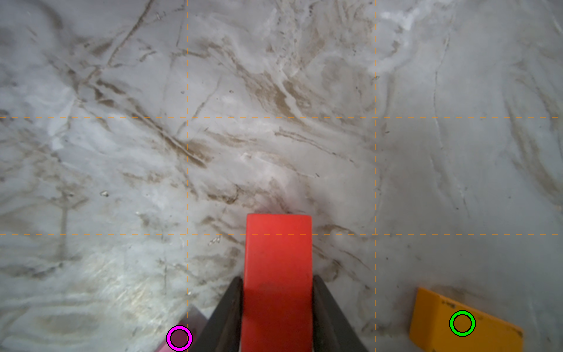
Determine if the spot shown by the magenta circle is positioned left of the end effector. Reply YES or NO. YES.
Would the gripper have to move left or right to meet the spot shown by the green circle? Pretty sure it's right.
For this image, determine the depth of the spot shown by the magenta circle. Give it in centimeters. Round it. It's 10cm away.
